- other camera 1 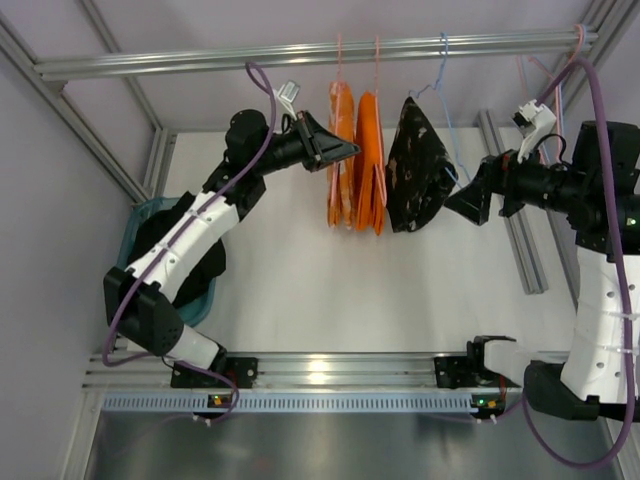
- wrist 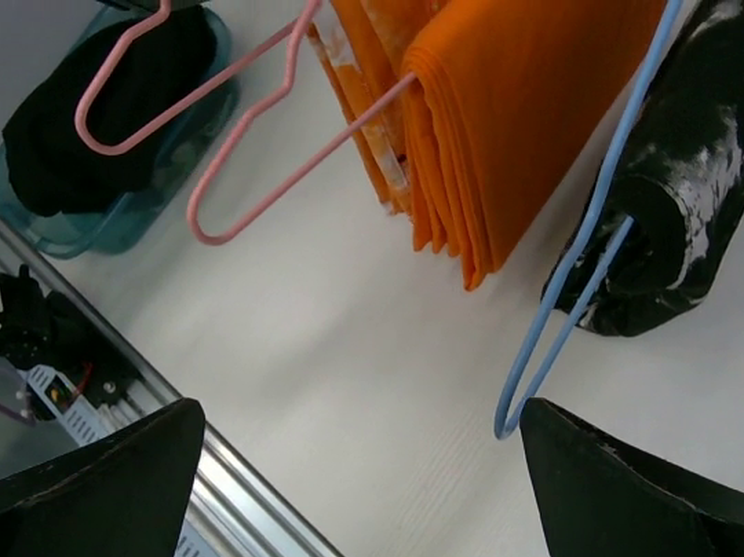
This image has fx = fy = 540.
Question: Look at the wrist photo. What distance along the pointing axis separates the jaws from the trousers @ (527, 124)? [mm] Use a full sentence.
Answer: Projected onto the approach axis, the distance from the fingertips to the trousers @ (527, 124) comes to 283 millimetres.

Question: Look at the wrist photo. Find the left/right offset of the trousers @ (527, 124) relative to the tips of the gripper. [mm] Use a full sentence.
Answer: In the left-right direction, the trousers @ (527, 124) are displaced from the claw by 114 millimetres to the right.

